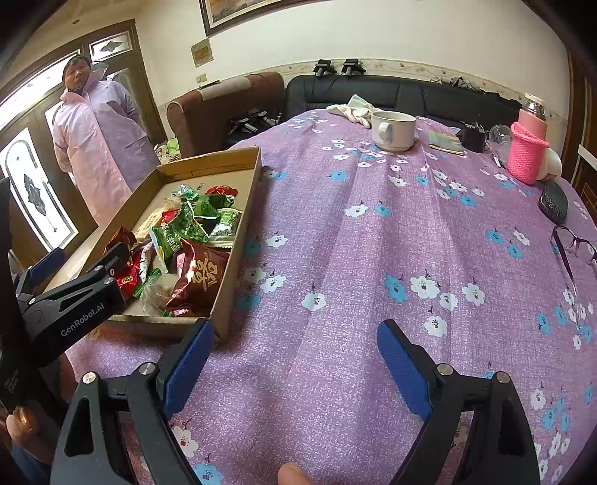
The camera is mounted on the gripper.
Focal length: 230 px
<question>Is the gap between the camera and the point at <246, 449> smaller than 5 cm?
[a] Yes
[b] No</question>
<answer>[b]</answer>
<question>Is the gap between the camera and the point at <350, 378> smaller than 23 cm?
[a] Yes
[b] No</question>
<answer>[a]</answer>
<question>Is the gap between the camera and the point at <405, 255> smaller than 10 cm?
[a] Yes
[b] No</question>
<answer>[b]</answer>
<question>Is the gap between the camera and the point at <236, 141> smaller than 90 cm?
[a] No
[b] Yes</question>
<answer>[a]</answer>
